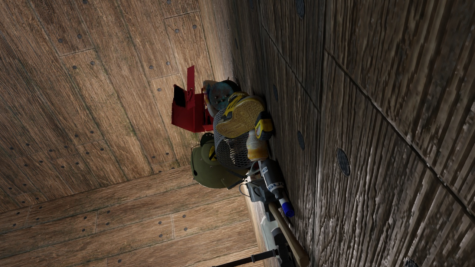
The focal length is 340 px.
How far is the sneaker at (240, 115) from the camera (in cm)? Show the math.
Opposite edges: (253, 95), (231, 138)
True span across the line of sight ≈ 14.0 cm
Span in pixels = √((253 − 231)² + (138 − 95)²) = 48 px
Distance from the camera = focal length × true span ÷ span in pixels = 340 × 14.0 ÷ 48 = 99.2 cm
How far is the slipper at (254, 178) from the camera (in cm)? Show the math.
Opposite edges: (254, 162), (259, 207)
True span across the line of sight ≈ 19.4 cm
Span in pixels = √((259 − 254)² + (207 − 162)²) = 45 px
Distance from the camera = focal length × true span ÷ span in pixels = 340 × 19.4 ÷ 45 = 146.6 cm
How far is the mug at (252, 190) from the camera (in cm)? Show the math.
Opposite edges: (240, 185), (264, 185)
True span across the line of sight ≈ 8.5 cm
Span in pixels = 264 − 240 = 24 px
Distance from the camera = focal length × true span ÷ span in pixels = 340 × 8.5 ÷ 24 = 120.4 cm
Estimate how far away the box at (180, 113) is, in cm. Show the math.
Opposite edges: (163, 101), (213, 118)
True span across the line of sight ≈ 24.0 cm
Span in pixels = √((213 − 163)² + (118 − 101)²) = 53 px
Distance from the camera = focal length × true span ÷ span in pixels = 340 × 24.0 ÷ 53 = 154.0 cm
